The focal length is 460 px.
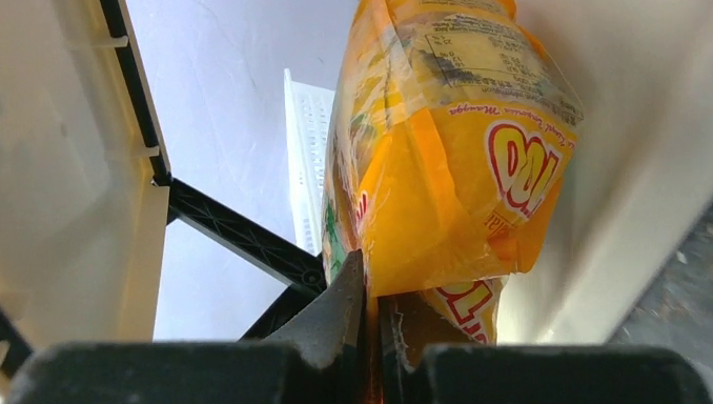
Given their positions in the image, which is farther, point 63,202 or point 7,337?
point 63,202

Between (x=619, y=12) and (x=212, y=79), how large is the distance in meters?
0.587

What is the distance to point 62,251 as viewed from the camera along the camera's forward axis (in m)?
0.204

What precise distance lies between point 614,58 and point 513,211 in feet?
0.233

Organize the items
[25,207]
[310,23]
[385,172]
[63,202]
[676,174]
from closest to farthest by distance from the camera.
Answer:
[385,172] < [676,174] < [25,207] < [63,202] < [310,23]

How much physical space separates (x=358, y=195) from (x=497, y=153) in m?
0.035

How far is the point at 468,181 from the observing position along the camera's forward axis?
0.104m

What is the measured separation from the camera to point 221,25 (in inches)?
24.67

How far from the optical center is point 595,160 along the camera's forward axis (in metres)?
0.152

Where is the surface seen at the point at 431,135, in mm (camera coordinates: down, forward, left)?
(-15, 105, -18)

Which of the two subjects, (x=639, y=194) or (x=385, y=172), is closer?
(x=385, y=172)

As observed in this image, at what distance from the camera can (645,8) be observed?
127mm

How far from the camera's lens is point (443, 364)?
3.2 cm

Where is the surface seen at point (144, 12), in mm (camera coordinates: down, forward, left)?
(-247, 605, 275)

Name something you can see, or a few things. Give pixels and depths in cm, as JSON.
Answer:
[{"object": "bag", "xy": [449, 166], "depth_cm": 10.4}, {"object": "cream panel", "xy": [670, 114], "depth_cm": 12.1}]

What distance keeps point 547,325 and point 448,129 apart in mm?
124

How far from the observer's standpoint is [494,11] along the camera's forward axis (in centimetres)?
15.1

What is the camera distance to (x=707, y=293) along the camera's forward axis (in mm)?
143
